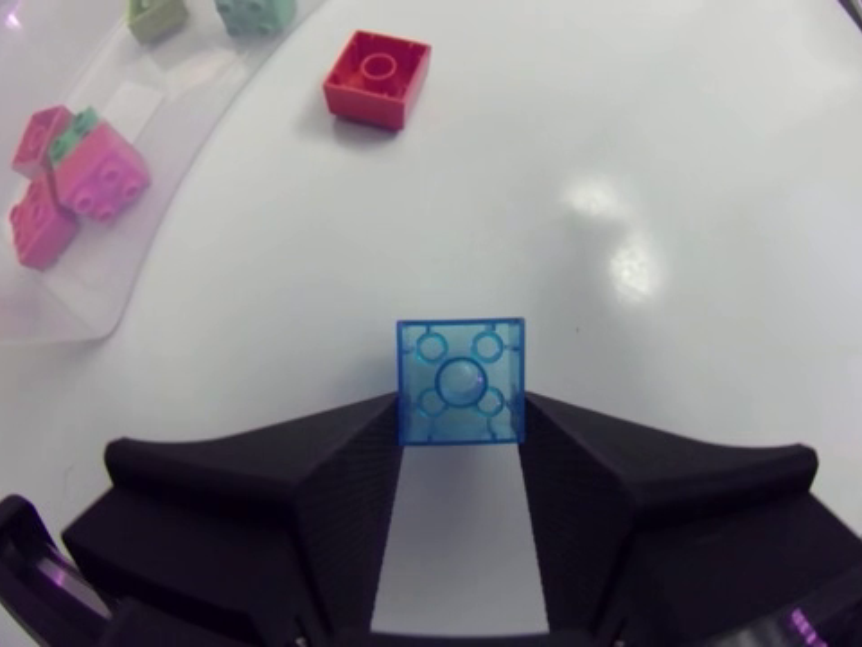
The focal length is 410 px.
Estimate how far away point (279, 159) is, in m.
0.142
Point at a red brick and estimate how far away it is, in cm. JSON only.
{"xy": [378, 81], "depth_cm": 13.2}
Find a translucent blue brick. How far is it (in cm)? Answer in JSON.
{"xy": [462, 381], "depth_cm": 10.3}
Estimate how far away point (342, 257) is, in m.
0.139
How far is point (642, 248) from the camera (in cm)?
15.6
